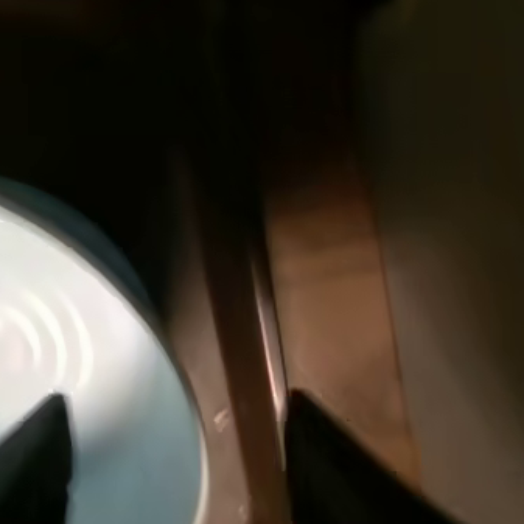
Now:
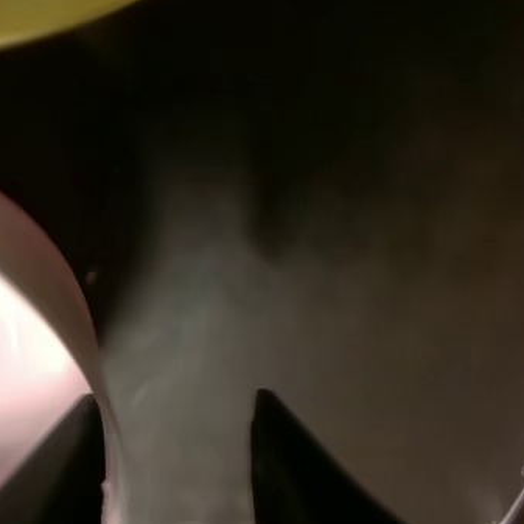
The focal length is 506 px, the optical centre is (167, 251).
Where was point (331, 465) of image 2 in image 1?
on the gripper
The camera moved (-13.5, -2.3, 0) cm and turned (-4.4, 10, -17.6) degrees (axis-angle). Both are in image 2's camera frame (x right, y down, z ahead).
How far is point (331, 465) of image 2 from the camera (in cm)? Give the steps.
Same point in image 1: it moves with the camera, so can't triangulate
Depth by eye ≈ 6.6 cm
